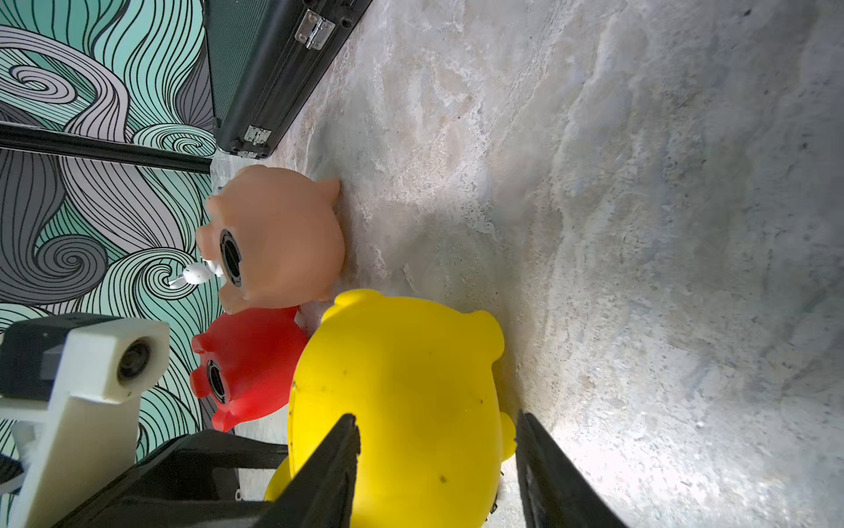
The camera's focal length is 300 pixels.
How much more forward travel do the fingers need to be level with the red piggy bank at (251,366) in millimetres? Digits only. 153
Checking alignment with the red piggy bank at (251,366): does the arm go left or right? left
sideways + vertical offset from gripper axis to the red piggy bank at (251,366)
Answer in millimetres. left by 177, then down by 129
